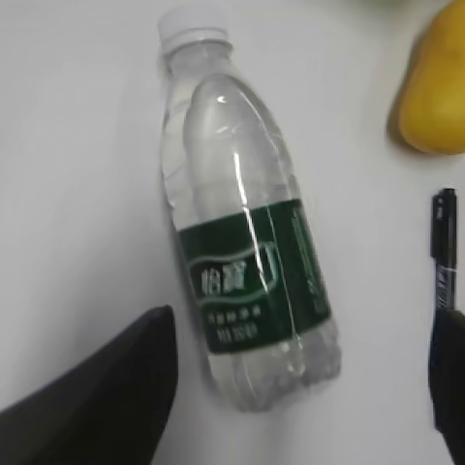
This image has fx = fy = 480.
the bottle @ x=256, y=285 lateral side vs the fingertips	left
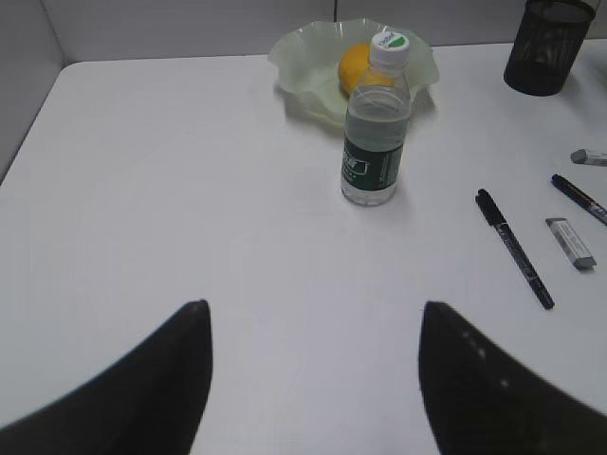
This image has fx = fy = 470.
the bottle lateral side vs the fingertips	right
